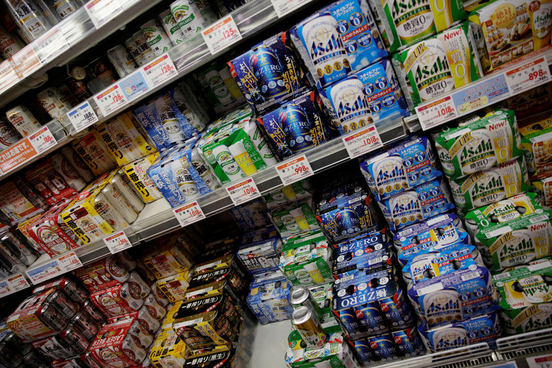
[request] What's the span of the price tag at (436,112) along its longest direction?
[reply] about 8.2 centimeters
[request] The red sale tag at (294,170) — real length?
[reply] about 8.1 centimeters
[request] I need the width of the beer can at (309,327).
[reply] about 5.5 centimeters
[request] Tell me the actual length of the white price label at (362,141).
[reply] about 8.3 centimeters
